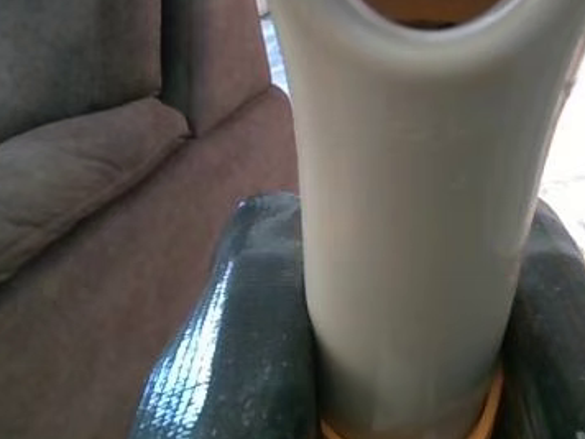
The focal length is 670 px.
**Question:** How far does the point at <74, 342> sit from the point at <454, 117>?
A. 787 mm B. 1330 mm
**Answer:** A

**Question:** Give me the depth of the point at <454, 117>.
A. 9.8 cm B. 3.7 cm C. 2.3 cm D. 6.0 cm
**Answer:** D

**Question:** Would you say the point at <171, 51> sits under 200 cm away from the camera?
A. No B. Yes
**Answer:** B

